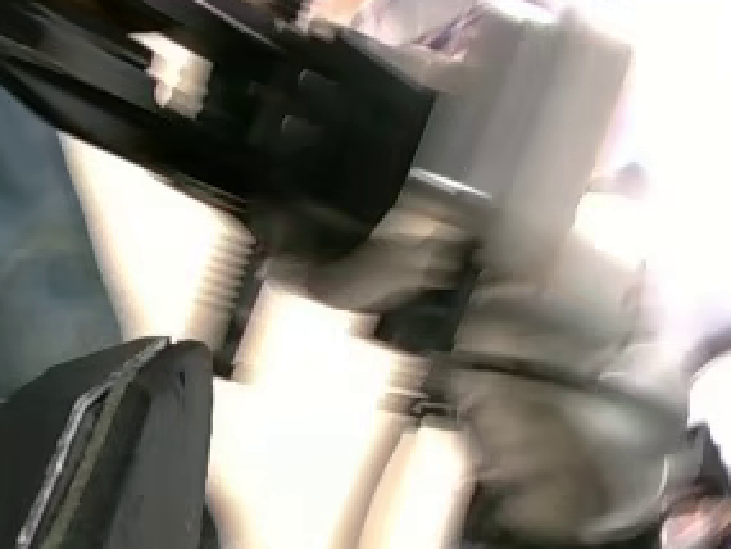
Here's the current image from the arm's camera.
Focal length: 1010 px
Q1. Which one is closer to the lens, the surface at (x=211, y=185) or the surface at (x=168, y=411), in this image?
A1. the surface at (x=168, y=411)

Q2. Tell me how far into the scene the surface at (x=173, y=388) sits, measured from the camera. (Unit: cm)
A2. approx. 8.2cm

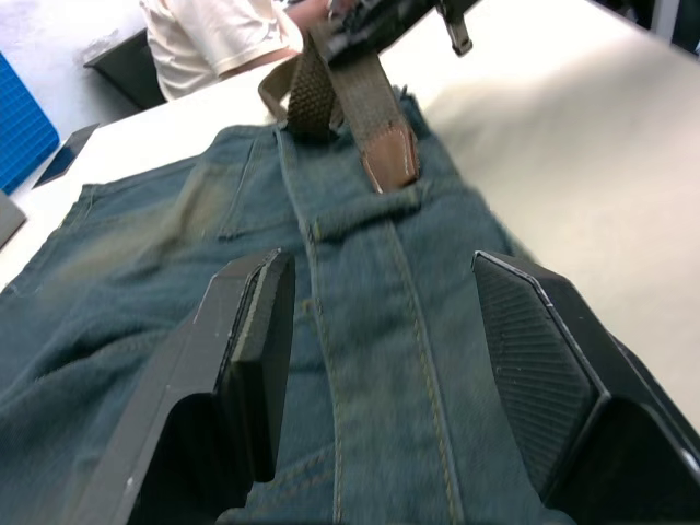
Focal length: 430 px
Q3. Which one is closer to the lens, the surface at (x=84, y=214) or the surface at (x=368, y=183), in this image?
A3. the surface at (x=368, y=183)

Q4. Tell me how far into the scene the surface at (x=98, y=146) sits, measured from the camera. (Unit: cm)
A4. approx. 58.4cm

